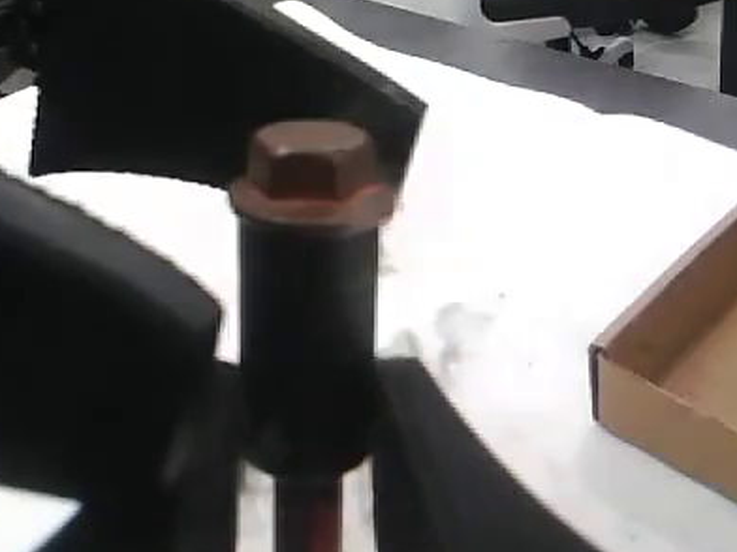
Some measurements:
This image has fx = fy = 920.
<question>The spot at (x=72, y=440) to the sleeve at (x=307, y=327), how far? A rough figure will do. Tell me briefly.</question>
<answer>Just about 0.03 m.</answer>
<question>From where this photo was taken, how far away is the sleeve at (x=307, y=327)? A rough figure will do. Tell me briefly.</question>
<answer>0.11 m from the camera.</answer>
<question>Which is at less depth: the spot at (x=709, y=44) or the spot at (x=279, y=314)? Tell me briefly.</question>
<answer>the spot at (x=279, y=314)</answer>
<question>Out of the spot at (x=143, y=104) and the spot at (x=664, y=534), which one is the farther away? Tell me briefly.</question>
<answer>The spot at (x=664, y=534), it's more distant.</answer>
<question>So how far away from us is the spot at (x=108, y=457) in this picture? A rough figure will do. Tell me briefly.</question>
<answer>Estimated at 0.08 m.</answer>
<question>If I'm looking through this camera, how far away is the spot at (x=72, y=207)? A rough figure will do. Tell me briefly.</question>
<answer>The spot at (x=72, y=207) sits about 0.08 m away.</answer>
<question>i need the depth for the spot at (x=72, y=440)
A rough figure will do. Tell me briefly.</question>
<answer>Maybe 0.08 m.</answer>
